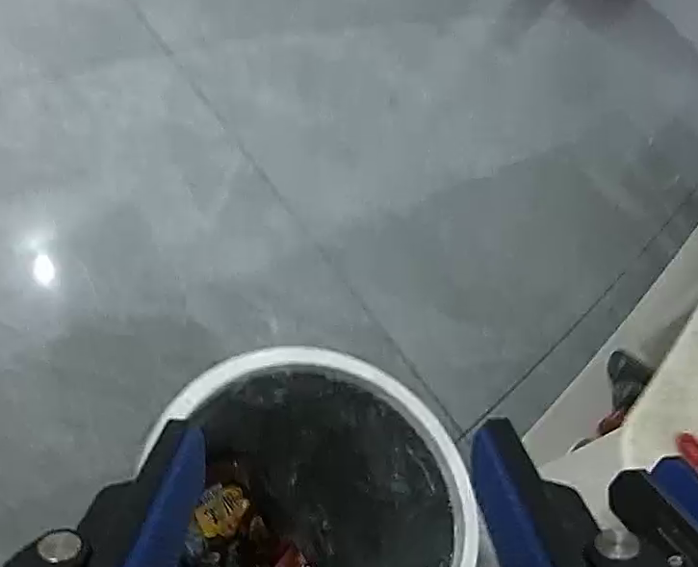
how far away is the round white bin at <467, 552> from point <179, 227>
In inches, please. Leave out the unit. 21.6
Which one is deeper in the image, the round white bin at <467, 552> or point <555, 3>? point <555, 3>
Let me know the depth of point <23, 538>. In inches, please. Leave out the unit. 19.0
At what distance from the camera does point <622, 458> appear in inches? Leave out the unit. 12.0
